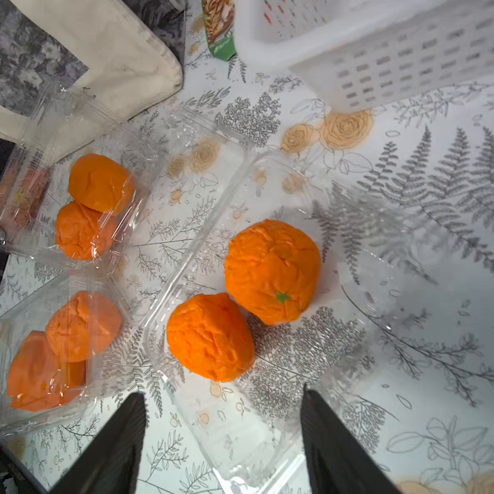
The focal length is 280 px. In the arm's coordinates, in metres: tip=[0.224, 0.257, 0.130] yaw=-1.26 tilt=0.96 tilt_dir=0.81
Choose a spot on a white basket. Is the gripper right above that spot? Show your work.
White basket: at (373, 52)
Spot straight below the gripper: (320, 380)
Gap right in the image ≈ 0.067 m
Gap up in the image ≈ 0.171 m
Image right, in the arm's axes = (cos(yaw), sin(yaw)) = (cos(-1.26), sin(-1.26)) = (0.306, -0.952)
Image up, in the arm's axes = (-sin(yaw), cos(yaw)) = (0.952, 0.306)
Move = gap right × image right + gap up × image up = 0.067 × (0.306, -0.952) + 0.171 × (0.952, 0.306) = (0.183, -0.011) m
New position = tip + move = (0.224, 0.257) + (0.183, -0.011) = (0.407, 0.246) m
Distance to move = √(0.183² + (-0.011)²) = 0.183 m
Lined up (within 0.02 m)? 0.183 ≥ 0.02, so no
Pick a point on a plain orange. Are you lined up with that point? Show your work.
Plain orange: at (208, 335)
Spot straight below the gripper: (320, 380)
Gap right in the image ≈ -0.047 m
Gap up in the image ≈ 0.026 m
Image right, in the arm's axes = (cos(yaw), sin(yaw)) = (cos(-1.26), sin(-1.26)) = (0.306, -0.952)
Image up, in the arm's axes = (-sin(yaw), cos(yaw)) = (0.952, 0.306)
Move = gap right × image right + gap up × image up = -0.047 × (0.306, -0.952) + 0.026 × (0.952, 0.306) = (0.010, 0.053) m
New position = tip + move = (0.224, 0.257) + (0.010, 0.053) = (0.234, 0.310) m
Distance to move = √(0.010² + 0.053²) = 0.054 m
Lined up (within 0.02 m)? 0.054 ≥ 0.02, so no
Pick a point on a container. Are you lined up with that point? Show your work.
Container: at (241, 415)
Spot straight below the gripper: (320, 380)
Gap right in the image ≈ -0.063 m
Gap up in the image ≈ -0.027 m
Image right, in the arm's axes = (cos(yaw), sin(yaw)) = (cos(-1.26), sin(-1.26)) = (0.306, -0.952)
Image up, in the arm's axes = (-sin(yaw), cos(yaw)) = (0.952, 0.306)
Move = gap right × image right + gap up × image up = -0.063 × (0.306, -0.952) + (-0.027) × (0.952, 0.306) = (-0.045, 0.052) m
New position = tip + move = (0.224, 0.257) + (-0.045, 0.052) = (0.179, 0.309) m
Distance to move = √((-0.045)² + 0.052²) = 0.069 m
Lined up (within 0.02 m)? 0.069 ≥ 0.02, so no
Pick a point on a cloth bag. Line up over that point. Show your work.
Cloth bag: at (131, 76)
Spot straight below the gripper: (320, 380)
Gap right in the image ≈ -0.199 m
Gap up in the image ≈ 0.345 m
Image right, in the arm's axes = (cos(yaw), sin(yaw)) = (cos(-1.26), sin(-1.26)) = (0.306, -0.952)
Image up, in the arm's axes = (-sin(yaw), cos(yaw)) = (0.952, 0.306)
Move = gap right × image right + gap up × image up = -0.199 × (0.306, -0.952) + 0.345 × (0.952, 0.306) = (0.268, 0.295) m
New position = tip + move = (0.224, 0.257) + (0.268, 0.295) = (0.492, 0.552) m
Distance to move = √(0.268² + 0.295²) = 0.399 m
Lined up before the move (within 0.02 m)? 0.399 ≥ 0.02, so no
